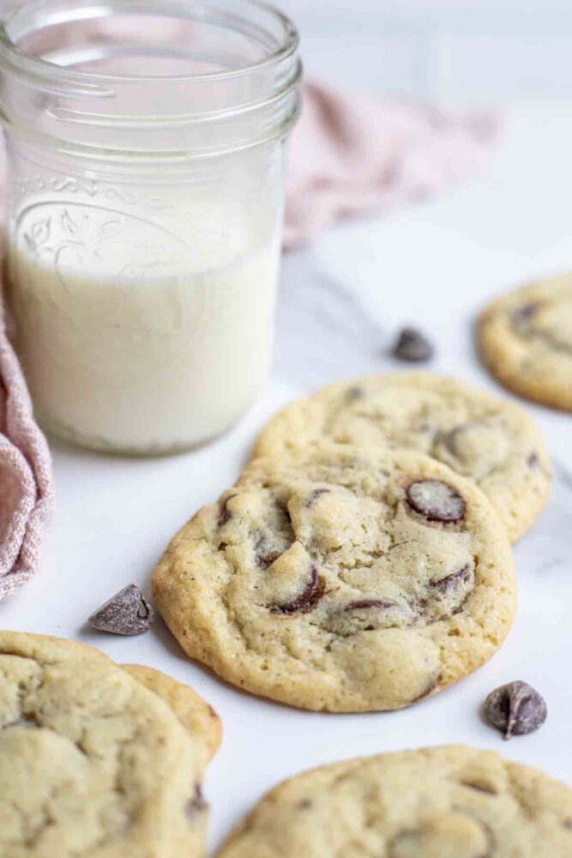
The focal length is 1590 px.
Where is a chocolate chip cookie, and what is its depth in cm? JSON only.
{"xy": [340, 579], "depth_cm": 31.4}
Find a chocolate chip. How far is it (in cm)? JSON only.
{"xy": [123, 613], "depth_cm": 31.1}
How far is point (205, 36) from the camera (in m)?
0.375
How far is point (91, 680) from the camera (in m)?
0.291
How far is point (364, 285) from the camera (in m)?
0.440
